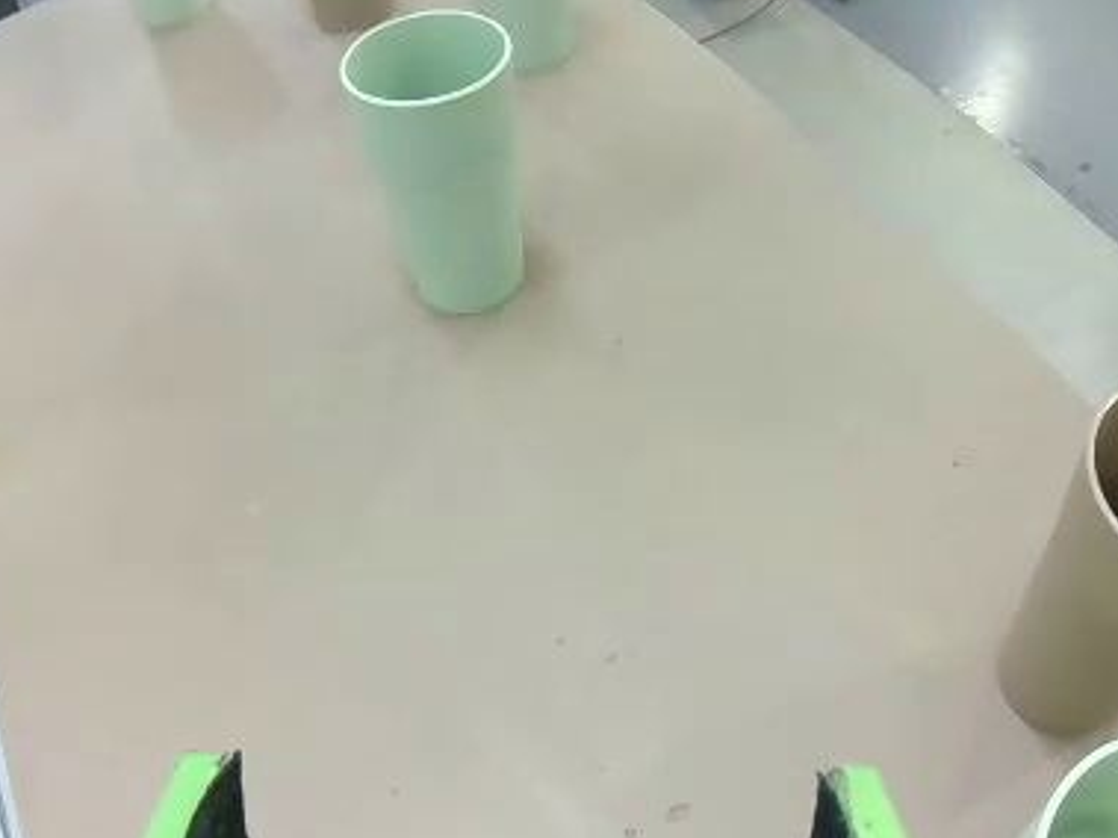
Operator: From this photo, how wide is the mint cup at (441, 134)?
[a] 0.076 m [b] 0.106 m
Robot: a
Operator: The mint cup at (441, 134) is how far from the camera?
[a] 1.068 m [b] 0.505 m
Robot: b
